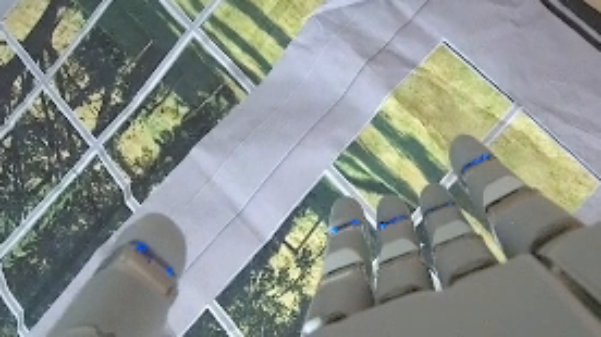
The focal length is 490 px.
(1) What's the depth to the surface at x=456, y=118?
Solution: I'd estimate 0.529 m.
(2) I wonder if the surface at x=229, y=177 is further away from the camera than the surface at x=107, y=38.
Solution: no
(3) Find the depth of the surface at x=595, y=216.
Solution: That's 0.457 m.
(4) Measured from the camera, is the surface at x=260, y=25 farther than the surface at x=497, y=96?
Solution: yes
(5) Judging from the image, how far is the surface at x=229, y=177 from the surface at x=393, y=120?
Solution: Straight line: 0.211 m.
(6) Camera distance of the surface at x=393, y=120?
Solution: I'd estimate 0.552 m.
